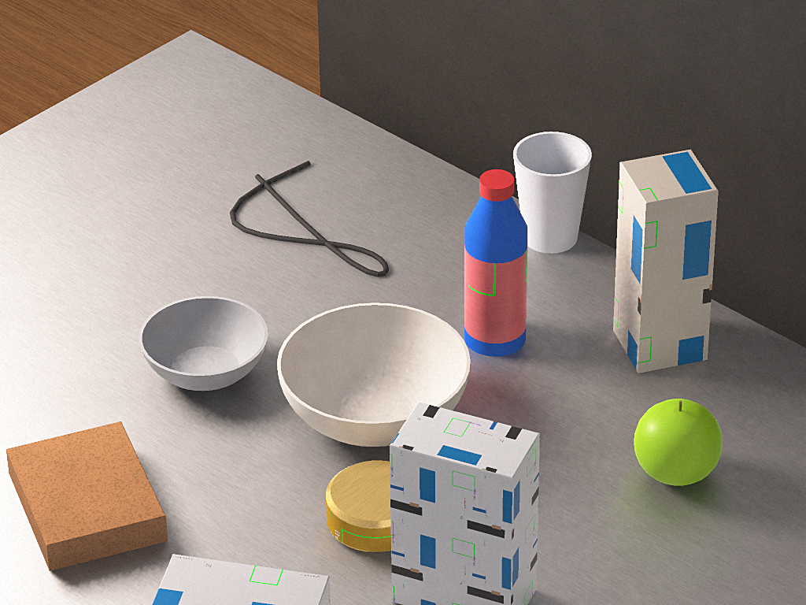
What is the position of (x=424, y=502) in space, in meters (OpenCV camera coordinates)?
(0.017, 0.158, 2.385)

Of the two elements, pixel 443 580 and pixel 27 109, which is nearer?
pixel 443 580

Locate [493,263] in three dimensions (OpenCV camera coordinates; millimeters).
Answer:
(79, -34, 2657)

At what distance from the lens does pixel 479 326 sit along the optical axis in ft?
8.874

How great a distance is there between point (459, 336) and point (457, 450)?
0.302m

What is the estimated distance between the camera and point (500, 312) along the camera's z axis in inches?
105.91

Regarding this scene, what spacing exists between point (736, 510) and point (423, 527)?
305mm

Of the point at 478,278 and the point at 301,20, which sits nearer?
the point at 478,278

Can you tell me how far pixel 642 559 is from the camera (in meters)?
2.504

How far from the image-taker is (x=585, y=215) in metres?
3.171

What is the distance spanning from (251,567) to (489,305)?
411mm

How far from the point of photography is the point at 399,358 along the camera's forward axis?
2692 mm

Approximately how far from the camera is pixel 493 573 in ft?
7.874

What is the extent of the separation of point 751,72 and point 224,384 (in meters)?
0.620

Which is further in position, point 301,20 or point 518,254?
point 301,20

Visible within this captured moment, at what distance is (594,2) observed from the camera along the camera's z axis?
3010 mm

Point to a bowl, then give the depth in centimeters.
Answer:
(371, 369), 269.2 centimeters

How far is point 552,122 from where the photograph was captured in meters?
3.138
